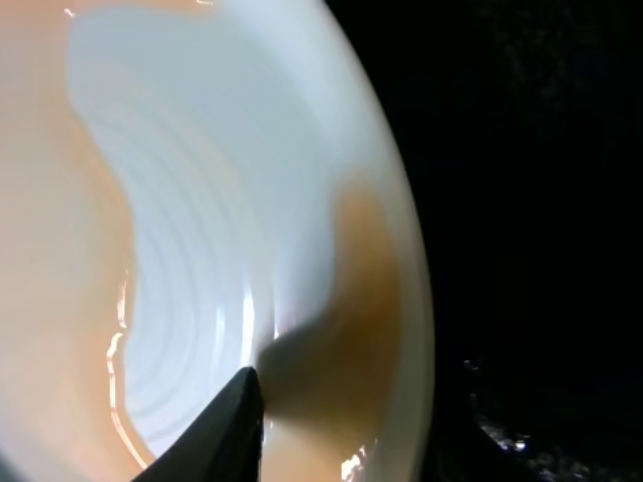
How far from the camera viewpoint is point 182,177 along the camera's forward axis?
94 mm

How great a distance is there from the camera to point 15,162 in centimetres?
11.4

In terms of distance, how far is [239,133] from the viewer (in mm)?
88

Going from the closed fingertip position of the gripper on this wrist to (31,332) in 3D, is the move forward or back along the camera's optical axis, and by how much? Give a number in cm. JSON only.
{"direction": "forward", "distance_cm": 2.7}

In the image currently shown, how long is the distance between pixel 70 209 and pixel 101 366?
4.2 centimetres

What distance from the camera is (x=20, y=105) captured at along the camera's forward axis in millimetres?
109

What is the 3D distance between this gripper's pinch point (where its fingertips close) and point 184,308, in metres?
0.036

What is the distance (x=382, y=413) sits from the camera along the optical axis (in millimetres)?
88

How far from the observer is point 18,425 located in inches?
5.06

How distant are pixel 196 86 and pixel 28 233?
0.067 m

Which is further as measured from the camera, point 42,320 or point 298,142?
point 42,320

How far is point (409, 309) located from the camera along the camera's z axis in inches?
3.37

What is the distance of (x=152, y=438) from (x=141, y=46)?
9.4cm

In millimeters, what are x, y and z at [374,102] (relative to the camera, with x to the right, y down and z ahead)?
(10, -26, 81)

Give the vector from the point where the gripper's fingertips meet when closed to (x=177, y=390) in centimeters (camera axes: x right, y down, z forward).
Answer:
(-3.3, 0.1, 0.8)

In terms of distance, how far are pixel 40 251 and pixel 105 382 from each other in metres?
0.039

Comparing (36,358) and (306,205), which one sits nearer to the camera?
(306,205)

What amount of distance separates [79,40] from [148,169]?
33 millimetres

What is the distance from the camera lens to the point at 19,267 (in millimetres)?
119

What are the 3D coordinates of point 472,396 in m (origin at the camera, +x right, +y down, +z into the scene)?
(0.032, 0.033, 0.092)

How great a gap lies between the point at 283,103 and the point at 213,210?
0.027 m

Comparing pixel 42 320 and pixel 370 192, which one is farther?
pixel 42 320

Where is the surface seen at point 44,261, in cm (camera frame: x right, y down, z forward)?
(-7.5, 0.6, 11.6)

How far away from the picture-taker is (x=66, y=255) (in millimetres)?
113

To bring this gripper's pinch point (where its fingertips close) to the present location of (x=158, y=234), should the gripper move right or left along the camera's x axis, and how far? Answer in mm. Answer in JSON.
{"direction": "left", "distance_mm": 36}

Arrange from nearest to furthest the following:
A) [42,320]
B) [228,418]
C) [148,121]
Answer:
[228,418], [148,121], [42,320]

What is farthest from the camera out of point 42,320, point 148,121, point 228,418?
point 42,320
